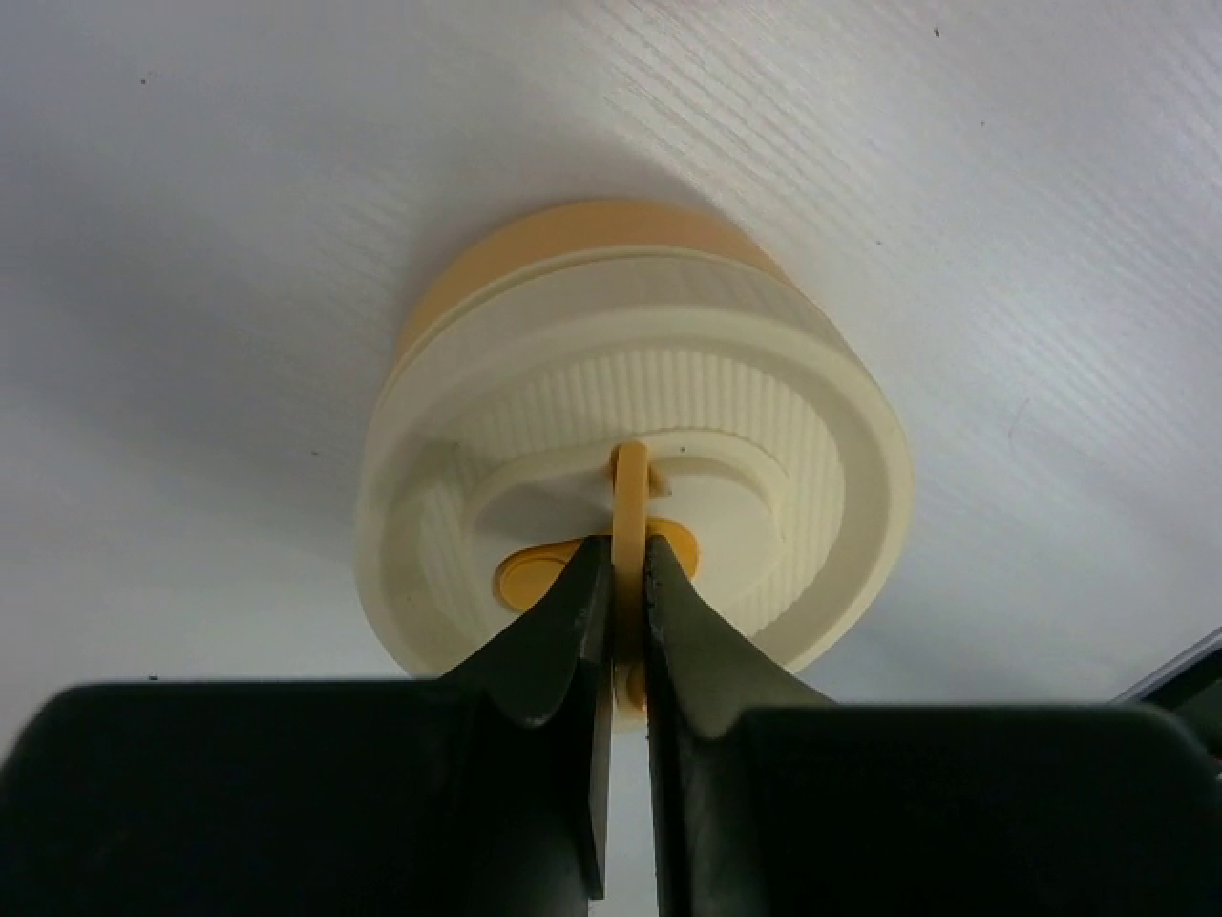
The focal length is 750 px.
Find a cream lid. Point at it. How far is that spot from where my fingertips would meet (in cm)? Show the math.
Where the fingertips would meet: at (625, 556), depth ≈ 14.9 cm
Cream lid: at (802, 411), depth ≈ 13.4 cm
Ahead = object depth - fingertip depth = 13.4 - 14.9 = -1.5 cm
Right of the fingertips ≈ 3.2 cm
Down from the fingertips ≈ -2.8 cm
Distance = √(ahead² + right² + down²) = √((-1.5)² + 3.2² + (-2.8)²) = 4.5 cm
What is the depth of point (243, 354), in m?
0.183
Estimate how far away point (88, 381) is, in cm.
18.2
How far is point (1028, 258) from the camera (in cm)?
19.7
